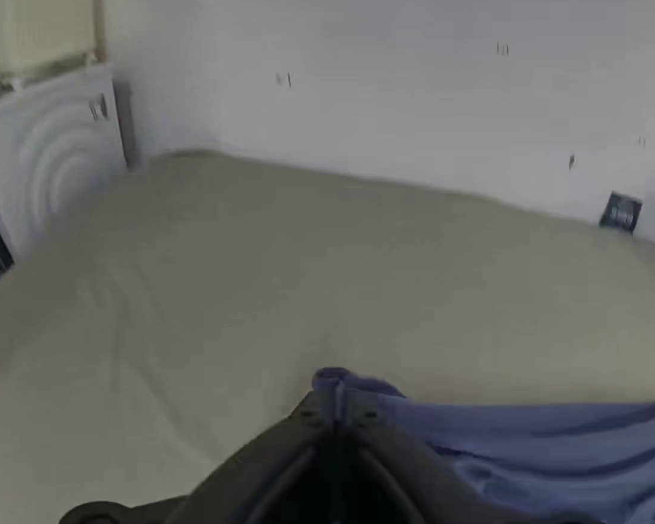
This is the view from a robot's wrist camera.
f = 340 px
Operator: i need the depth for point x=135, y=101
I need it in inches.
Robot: 41.7 in
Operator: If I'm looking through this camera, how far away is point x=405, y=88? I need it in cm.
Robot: 89.4 cm
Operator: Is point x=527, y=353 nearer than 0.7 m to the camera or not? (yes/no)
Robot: yes
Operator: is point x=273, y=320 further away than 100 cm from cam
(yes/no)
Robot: no
